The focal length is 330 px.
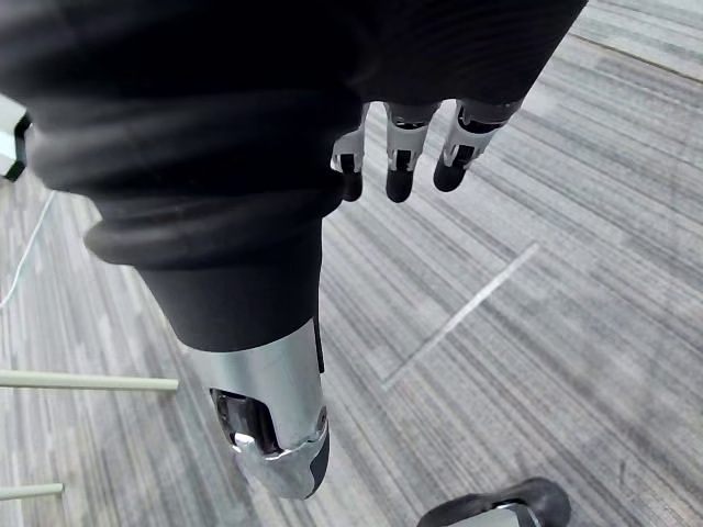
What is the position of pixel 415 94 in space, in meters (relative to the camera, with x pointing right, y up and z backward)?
(0.018, 0.044, -0.080)

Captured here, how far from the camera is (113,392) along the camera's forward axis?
33.81 inches

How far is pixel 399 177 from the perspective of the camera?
0.17 meters

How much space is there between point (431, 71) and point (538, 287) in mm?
483

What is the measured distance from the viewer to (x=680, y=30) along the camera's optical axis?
492 mm

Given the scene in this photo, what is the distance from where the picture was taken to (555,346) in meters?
0.44

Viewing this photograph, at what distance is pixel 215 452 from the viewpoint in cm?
63.8

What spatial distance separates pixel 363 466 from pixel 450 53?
548 millimetres

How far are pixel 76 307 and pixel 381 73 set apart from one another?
1372 millimetres

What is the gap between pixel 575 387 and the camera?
415 millimetres

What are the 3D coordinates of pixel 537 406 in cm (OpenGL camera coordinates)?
(25.1, -16.8, -42.6)

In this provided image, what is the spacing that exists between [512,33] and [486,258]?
496 millimetres

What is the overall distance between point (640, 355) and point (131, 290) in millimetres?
1144

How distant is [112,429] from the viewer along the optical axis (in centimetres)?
81.2

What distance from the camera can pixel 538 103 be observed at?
57.3 centimetres

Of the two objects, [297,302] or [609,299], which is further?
[609,299]

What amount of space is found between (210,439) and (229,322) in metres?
0.71

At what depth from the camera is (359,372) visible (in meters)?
0.56

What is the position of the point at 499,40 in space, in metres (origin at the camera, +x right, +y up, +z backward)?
(0.031, 0.047, -0.065)

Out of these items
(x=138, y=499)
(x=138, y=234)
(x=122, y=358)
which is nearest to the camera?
(x=138, y=234)

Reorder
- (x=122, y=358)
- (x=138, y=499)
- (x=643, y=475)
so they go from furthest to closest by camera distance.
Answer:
(x=122, y=358)
(x=138, y=499)
(x=643, y=475)

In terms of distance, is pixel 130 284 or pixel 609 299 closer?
pixel 609 299

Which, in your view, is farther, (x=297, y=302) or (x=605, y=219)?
(x=605, y=219)
